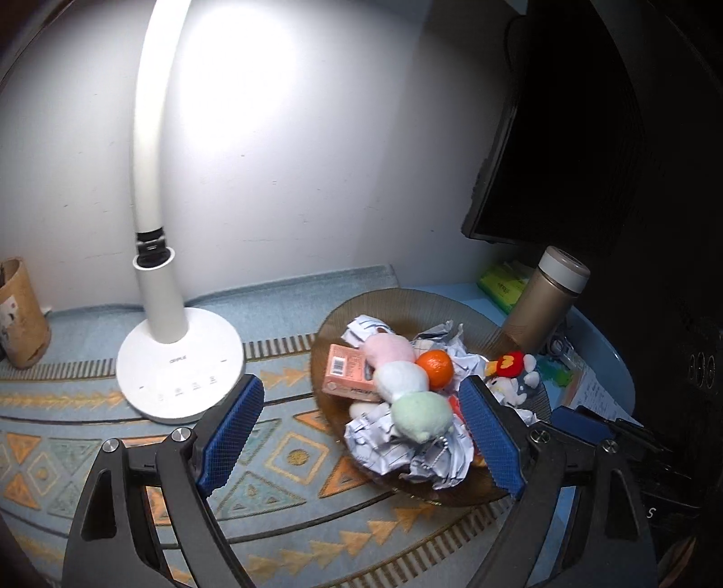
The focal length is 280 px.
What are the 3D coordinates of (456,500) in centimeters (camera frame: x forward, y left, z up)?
(16.5, -7.6, -15.4)

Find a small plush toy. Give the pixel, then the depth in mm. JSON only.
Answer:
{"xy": [513, 372], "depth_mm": 273}

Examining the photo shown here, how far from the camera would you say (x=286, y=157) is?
27.5 cm

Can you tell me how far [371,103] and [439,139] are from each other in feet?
0.389

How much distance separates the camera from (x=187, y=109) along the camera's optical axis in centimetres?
19.0

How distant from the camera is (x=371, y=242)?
1.326 feet

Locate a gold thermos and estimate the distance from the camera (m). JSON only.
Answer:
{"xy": [545, 300], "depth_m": 0.279}

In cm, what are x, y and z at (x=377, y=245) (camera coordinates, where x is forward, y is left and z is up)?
(41.3, -3.0, 8.5)

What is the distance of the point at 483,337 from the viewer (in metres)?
0.344

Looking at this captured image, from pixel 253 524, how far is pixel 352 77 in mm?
449

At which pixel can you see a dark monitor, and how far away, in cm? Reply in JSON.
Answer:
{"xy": [564, 158], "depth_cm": 27.6}

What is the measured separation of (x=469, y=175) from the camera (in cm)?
39.3

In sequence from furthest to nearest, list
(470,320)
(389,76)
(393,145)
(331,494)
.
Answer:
1. (470,320)
2. (393,145)
3. (389,76)
4. (331,494)

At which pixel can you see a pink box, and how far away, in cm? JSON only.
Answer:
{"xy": [348, 372], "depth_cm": 23.9}

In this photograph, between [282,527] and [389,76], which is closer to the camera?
[282,527]

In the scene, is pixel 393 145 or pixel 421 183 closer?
pixel 393 145

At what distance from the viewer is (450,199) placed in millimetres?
412

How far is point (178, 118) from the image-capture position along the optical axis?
0.627ft

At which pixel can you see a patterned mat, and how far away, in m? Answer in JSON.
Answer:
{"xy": [135, 425], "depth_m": 0.187}

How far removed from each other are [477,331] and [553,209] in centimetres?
23.3

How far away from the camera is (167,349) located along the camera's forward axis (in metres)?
0.253

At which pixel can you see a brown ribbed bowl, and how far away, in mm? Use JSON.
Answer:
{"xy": [406, 300], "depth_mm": 353}

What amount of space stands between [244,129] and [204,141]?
0.045 m
